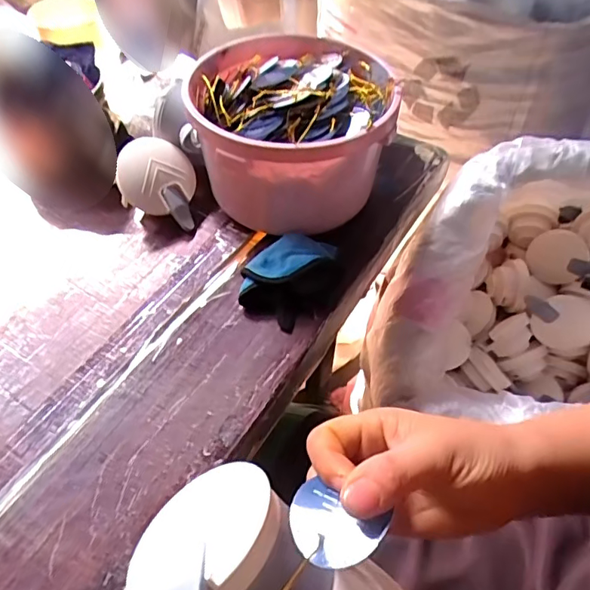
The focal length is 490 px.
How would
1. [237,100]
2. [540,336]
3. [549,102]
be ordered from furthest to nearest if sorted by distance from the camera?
[549,102], [540,336], [237,100]

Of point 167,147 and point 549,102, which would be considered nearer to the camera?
point 167,147

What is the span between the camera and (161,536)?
0.895ft

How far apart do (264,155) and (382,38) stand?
0.55 metres

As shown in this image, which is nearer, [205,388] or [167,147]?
[205,388]

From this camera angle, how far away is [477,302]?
0.78 metres

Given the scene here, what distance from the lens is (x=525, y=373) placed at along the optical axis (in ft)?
2.57

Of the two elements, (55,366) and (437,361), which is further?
(437,361)

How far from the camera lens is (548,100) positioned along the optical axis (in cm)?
86.3

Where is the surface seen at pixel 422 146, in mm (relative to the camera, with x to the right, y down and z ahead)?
(167, -193, 636)

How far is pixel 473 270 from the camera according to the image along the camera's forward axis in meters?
0.60

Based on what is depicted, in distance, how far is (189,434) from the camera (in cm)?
41.4

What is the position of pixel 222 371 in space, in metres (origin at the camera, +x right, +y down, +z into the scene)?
(-0.067, 0.071, 0.454)

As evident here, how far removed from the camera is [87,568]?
1.150ft

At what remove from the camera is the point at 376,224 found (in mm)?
563

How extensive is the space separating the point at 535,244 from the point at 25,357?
704mm

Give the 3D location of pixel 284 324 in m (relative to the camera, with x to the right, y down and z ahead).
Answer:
(-0.011, 0.029, 0.484)

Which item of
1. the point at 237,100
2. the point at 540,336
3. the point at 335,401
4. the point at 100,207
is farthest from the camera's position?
the point at 335,401

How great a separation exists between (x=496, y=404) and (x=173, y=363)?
1.098 feet

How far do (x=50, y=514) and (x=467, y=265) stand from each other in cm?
49.8

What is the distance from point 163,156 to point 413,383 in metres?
0.39

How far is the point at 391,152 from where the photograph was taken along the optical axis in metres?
0.64

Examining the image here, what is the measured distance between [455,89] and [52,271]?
692 millimetres
